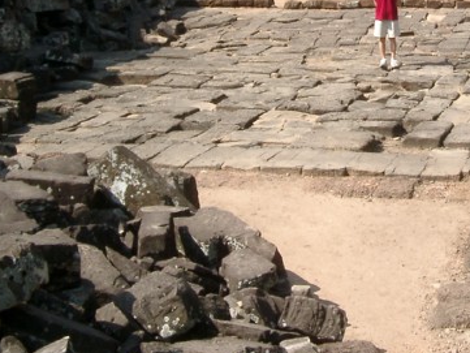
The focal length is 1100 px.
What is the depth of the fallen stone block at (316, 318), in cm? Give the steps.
Endpoints: (282, 308), (345, 329)
Actual size ≈ 33.4 cm
Size in the image = √((345 − 282)² + (329 − 308)²) = 66 px
Distance = focal length × actual size / size in the image = 1100 × 33.4 / 66 = 556.7 cm
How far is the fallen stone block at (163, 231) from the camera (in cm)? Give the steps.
Endpoints: (138, 213), (190, 213)
Actual size ≈ 28.5 cm
Size in the image = 190 − 138 = 52 px
Distance = focal length × actual size / size in the image = 1100 × 28.5 / 52 = 602.9 cm
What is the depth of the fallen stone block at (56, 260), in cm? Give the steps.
Endpoints: (47, 228), (71, 286)
Actual size ≈ 29.8 cm
Size in the image = √((71 − 47)² + (286 − 228)²) = 63 px
Distance = focal length × actual size / size in the image = 1100 × 29.8 / 63 = 520.3 cm
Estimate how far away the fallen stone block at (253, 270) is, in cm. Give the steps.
Endpoints: (219, 270), (278, 270)
Actual size ≈ 31.8 cm
Size in the image = 278 − 219 = 59 px
Distance = focal length × actual size / size in the image = 1100 × 31.8 / 59 = 592.9 cm
